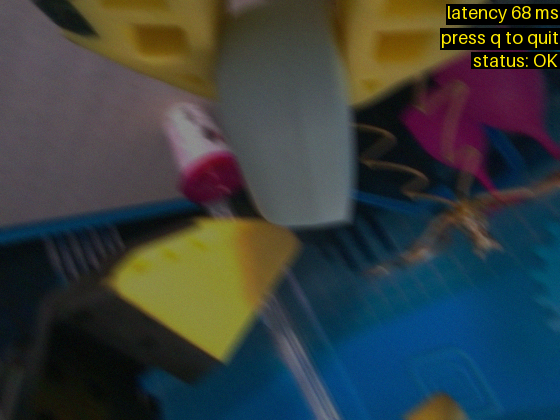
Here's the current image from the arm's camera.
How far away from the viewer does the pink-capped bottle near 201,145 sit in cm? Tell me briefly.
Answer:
44.1 centimeters or so.
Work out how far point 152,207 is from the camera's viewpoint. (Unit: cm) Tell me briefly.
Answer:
Maybe 74.4 centimeters.
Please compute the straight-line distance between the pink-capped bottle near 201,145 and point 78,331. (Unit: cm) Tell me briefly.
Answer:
The distance is about 34.3 centimeters.
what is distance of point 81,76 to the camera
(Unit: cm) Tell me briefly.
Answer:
Somewhere near 35.2 centimeters.
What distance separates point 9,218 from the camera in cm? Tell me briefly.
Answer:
50.2 centimeters or so.
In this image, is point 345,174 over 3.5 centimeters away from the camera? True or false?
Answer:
True.
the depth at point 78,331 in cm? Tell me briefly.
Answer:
That's 12.0 centimeters.
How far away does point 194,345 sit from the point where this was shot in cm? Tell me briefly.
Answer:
That's 14.1 centimeters.
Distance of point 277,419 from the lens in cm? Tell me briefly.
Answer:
Looks like 69.8 centimeters.
